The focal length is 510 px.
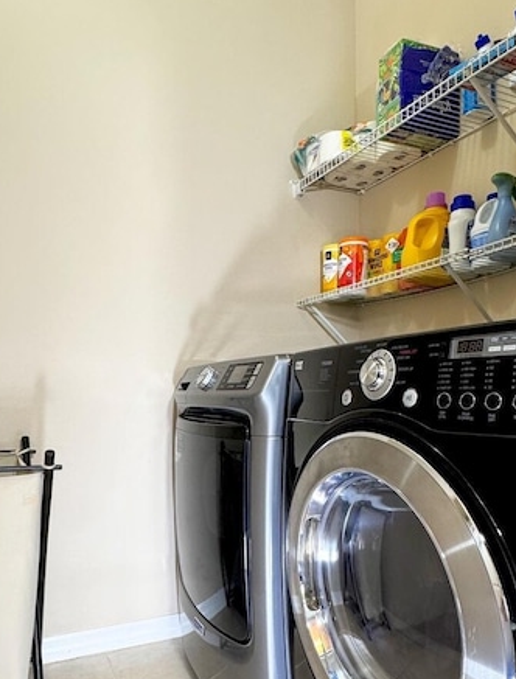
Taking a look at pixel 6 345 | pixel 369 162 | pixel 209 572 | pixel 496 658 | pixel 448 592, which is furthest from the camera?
pixel 369 162

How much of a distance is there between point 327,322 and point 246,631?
4.16ft

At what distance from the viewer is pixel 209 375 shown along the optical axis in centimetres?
147

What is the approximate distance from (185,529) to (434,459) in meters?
0.97

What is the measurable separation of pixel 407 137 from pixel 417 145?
0.07m

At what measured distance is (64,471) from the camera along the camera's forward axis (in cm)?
159

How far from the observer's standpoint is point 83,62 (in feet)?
5.76

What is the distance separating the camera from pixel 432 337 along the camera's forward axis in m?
0.80

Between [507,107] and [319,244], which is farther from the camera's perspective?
[319,244]

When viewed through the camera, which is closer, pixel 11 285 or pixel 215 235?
pixel 11 285

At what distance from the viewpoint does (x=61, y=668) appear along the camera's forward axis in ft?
4.87

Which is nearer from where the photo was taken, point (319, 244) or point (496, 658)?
point (496, 658)

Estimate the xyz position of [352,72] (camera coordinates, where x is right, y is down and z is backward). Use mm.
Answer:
(371, -1066, -2237)

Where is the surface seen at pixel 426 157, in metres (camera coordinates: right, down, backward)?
(0.58, -0.61, -1.89)

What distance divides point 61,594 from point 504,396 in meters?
1.53

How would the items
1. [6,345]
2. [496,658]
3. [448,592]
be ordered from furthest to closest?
1. [6,345]
2. [448,592]
3. [496,658]

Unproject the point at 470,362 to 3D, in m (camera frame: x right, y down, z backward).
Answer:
(0.29, 0.04, -0.72)

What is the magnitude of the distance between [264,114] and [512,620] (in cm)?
190

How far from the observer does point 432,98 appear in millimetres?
1499

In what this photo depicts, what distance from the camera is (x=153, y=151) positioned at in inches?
72.3

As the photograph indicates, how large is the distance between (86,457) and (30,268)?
0.64 metres

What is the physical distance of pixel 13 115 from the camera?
1629mm

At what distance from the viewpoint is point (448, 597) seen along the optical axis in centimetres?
74
